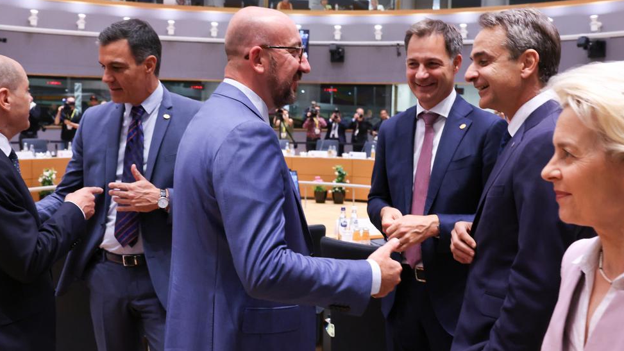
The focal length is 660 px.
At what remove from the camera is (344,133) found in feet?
49.8

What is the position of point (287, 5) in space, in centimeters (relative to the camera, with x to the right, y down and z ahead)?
(-61, -424, 1665)

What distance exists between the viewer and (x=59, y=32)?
49.5 ft

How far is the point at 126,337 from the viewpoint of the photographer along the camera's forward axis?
101 inches

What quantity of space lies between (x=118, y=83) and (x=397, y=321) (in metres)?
1.42

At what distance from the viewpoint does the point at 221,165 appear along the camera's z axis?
1638mm

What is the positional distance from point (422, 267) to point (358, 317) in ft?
2.38

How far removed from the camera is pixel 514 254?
1.82 metres

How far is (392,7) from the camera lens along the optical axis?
16.4 metres

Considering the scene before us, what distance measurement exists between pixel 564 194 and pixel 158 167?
67.1 inches

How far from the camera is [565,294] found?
4.35 ft

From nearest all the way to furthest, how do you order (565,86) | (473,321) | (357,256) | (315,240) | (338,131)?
(565,86) → (473,321) → (357,256) → (315,240) → (338,131)

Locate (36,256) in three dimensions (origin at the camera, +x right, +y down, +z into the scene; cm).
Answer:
(-95, 28, 228)

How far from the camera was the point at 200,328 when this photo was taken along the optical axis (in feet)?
5.81

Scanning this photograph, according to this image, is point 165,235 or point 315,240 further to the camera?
point 315,240

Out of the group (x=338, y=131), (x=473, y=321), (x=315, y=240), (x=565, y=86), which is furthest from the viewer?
(x=338, y=131)

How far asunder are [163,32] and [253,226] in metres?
15.4

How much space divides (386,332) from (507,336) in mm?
946

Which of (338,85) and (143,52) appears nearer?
(143,52)

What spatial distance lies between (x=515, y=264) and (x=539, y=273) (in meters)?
0.07

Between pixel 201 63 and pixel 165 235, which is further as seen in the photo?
pixel 201 63

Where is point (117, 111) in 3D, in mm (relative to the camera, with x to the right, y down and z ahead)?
(-805, -263, 2745)

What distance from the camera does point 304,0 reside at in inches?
654
